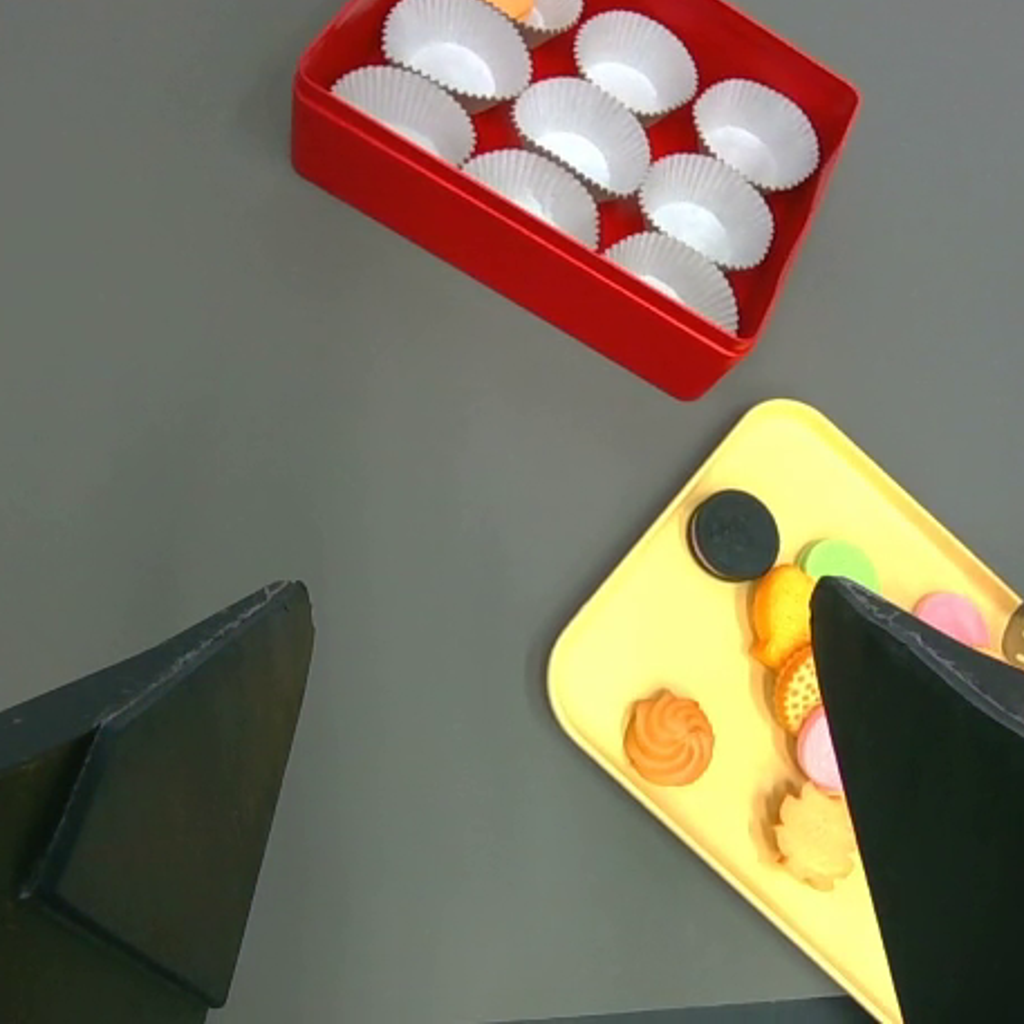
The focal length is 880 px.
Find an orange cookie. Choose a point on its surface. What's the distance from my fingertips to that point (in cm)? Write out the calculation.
Where the fingertips would meet: pixel (559, 600), depth ~ 14.9 cm
Orange cookie: pixel (783, 592), depth ~ 41.7 cm
Ahead = object depth - fingertip depth = 41.7 - 14.9 = 26.8 cm
Right of the fingertips ~ 10.8 cm
Down from the fingertips ~ 3.1 cm
Total distance = sqrt(ahead**2 + right**2 + down**2) = sqrt(26.8**2 + 10.8**2 + 3.1**2) = 29.1 cm
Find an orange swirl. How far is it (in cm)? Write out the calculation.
Pixel: (668, 731)
Edges: (655, 783), (683, 700)
Size in the image = sqrt((683 - 655)**2 + (783 - 700)**2) = 88 px
Physical size ~ 3.8 cm
Depth = focal length * physical size / size in the image = 880 * 3.8 / 88 = 38.0 cm
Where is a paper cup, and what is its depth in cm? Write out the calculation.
Pixel: (444, 36)
Edges: (394, 5), (523, 86)
Size in the image = sqrt((523 - 394)**2 + (86 - 5)**2) = 152 px
Physical size ~ 7.8 cm
Depth = focal length * physical size / size in the image = 880 * 7.8 / 152 = 45.2 cm
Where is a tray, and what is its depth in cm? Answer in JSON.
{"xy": [664, 626], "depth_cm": 41.4}
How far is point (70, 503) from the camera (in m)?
0.358
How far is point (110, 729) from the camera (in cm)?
8.7
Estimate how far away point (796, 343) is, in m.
0.494
